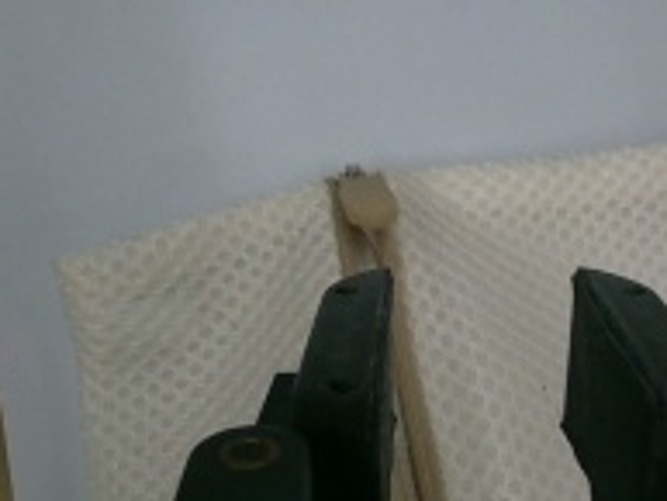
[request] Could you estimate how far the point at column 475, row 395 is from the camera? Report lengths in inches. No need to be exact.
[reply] 6
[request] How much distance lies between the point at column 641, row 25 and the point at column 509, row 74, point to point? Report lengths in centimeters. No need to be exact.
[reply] 4
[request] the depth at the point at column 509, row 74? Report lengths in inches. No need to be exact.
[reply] 7
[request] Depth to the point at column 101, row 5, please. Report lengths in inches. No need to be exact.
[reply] 8
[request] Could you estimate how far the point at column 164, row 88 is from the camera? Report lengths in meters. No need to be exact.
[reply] 0.19
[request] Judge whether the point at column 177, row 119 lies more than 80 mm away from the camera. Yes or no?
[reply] yes
